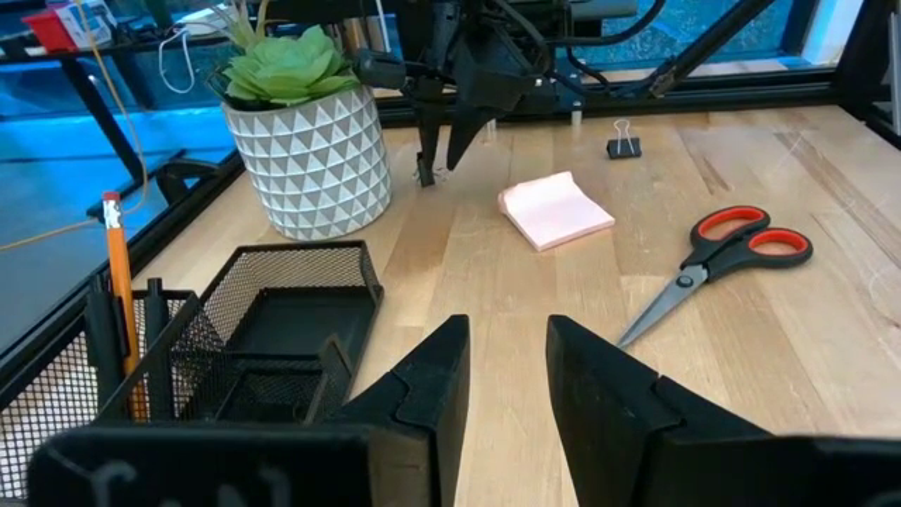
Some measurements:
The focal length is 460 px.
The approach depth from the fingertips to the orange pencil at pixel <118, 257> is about 4.4 inches.
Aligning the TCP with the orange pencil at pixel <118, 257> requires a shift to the left.
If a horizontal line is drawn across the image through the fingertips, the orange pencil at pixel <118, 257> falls above it.
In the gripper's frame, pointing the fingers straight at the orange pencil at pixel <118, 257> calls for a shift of 7.0 inches left and 0.8 inches down.
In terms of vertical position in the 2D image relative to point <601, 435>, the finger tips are further up.
